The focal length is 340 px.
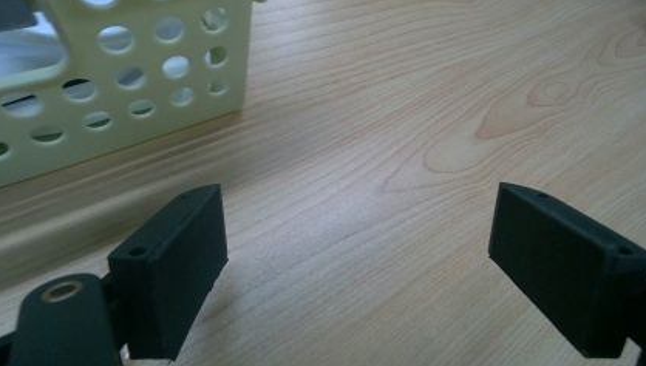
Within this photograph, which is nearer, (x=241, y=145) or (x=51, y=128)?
(x=51, y=128)

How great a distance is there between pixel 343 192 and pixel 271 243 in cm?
4.0

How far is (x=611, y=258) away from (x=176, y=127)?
5.80 inches

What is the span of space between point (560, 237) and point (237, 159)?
11.9 cm

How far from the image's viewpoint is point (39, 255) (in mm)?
114

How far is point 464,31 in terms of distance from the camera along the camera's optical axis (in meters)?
0.24

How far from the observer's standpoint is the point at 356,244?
140mm

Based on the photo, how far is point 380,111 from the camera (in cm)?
18.0

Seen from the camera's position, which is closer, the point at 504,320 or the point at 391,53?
the point at 504,320

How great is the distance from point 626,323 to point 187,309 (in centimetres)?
9.1

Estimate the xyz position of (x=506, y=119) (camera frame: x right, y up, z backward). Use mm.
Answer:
(109, 38, -199)

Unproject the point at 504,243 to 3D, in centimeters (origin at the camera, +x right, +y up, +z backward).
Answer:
(5.0, -1.7, -9.3)

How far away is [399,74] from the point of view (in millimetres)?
199

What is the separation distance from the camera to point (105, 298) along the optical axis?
62mm

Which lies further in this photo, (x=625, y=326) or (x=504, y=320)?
(x=504, y=320)

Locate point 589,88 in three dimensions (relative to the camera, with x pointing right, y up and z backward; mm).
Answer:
(188, 66, -234)

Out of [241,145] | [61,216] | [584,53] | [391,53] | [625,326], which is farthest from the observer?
[584,53]

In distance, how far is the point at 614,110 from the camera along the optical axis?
22.7 centimetres

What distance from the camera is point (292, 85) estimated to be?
17.7cm

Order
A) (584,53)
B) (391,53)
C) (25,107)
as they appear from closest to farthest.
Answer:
(25,107) → (391,53) → (584,53)

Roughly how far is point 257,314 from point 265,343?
0.033 feet

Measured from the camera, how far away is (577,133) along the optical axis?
206 millimetres

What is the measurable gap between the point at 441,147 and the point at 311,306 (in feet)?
0.35
